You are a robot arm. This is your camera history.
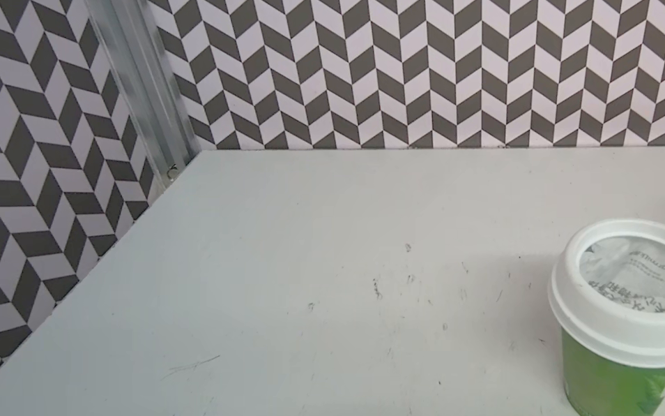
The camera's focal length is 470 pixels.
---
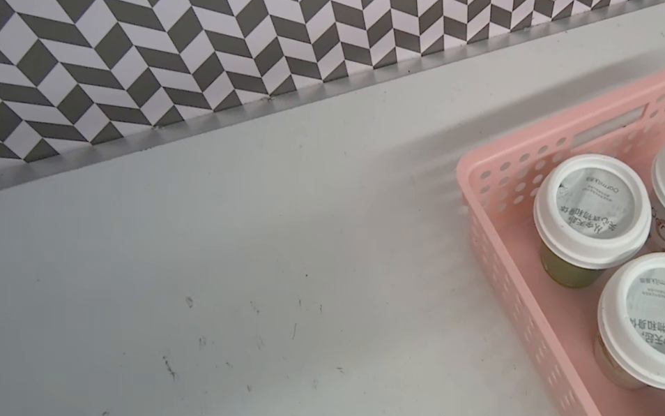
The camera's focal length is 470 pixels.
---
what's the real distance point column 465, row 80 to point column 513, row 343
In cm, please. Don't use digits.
twenty-four centimetres
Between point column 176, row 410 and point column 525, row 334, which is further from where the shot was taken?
point column 176, row 410
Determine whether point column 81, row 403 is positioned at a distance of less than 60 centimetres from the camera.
yes
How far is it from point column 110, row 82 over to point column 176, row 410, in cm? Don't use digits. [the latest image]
twenty-five centimetres
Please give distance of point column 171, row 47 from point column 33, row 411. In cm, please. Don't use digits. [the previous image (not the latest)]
thirty-one centimetres
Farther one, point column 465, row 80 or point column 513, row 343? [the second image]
point column 465, row 80
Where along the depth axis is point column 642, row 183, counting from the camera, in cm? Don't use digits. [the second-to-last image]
thirty-four centimetres
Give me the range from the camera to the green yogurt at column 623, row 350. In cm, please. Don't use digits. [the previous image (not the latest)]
sixteen centimetres
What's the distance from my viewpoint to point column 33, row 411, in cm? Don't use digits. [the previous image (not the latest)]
twenty-nine centimetres
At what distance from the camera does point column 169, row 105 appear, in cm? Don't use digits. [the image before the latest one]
fifty centimetres
